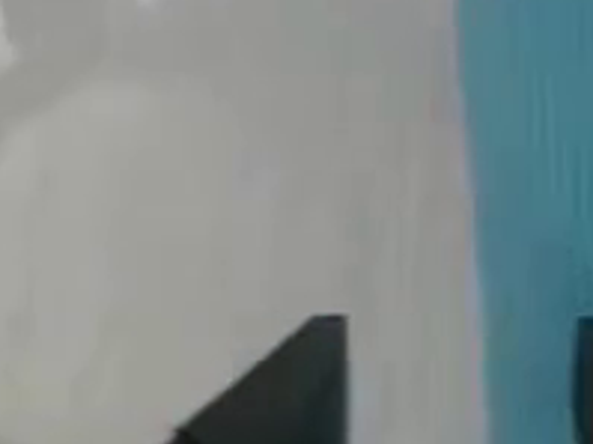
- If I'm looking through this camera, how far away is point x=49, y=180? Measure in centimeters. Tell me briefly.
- The camera is separated from point x=49, y=180 by 24.3 centimeters.
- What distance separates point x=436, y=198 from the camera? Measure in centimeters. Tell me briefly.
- In camera coordinates, point x=436, y=198 has a depth of 18.5 centimeters.
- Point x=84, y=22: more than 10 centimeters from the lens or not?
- yes
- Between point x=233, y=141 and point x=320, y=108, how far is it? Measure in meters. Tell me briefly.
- The actual distance between point x=320, y=108 and point x=233, y=141 is close to 0.022 meters.
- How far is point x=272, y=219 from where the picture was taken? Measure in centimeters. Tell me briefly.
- The z-distance from the camera to point x=272, y=219 is 20.4 centimeters.
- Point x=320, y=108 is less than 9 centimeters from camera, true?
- no
